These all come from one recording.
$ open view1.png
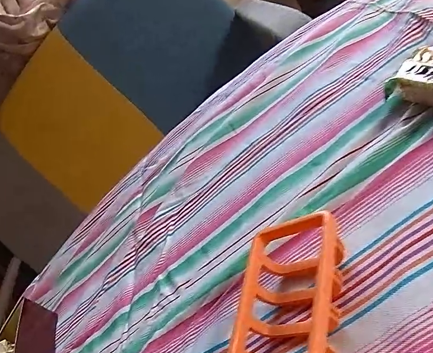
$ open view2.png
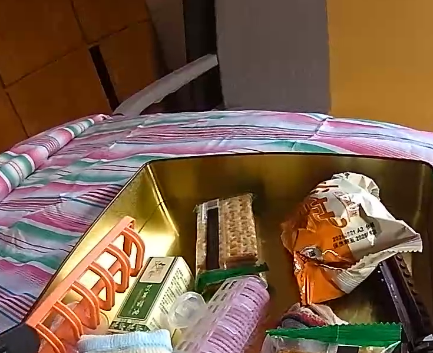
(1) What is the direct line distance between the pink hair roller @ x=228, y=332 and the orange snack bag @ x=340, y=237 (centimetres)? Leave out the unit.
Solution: 8.4
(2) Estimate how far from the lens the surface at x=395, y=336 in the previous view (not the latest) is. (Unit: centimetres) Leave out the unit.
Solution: 12.2
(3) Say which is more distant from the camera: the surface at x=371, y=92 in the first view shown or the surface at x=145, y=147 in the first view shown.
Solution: surface at x=145, y=147 in the first view shown
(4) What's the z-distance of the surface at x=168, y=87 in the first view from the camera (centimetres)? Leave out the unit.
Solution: 97.9
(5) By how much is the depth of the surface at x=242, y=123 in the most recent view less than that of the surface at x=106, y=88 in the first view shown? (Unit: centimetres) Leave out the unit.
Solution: 46.8
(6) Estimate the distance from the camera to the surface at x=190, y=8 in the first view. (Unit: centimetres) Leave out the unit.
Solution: 90.4
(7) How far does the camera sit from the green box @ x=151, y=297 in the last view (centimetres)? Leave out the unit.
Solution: 22.7
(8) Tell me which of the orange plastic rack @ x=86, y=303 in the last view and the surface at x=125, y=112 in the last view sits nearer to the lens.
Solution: orange plastic rack @ x=86, y=303 in the last view
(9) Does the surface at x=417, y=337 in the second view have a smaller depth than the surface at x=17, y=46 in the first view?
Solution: yep
